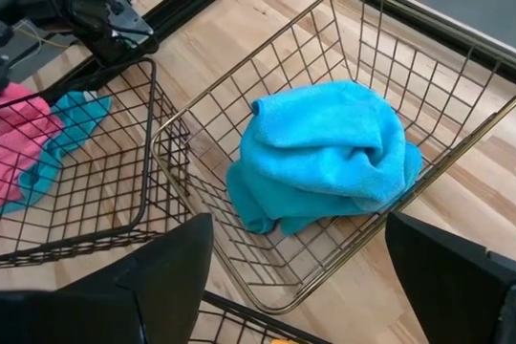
the turquoise towel real-world length - 8.0 inches
the turquoise towel width - 5.7 inches
the turquoise towel distance to camera - 11.7 inches
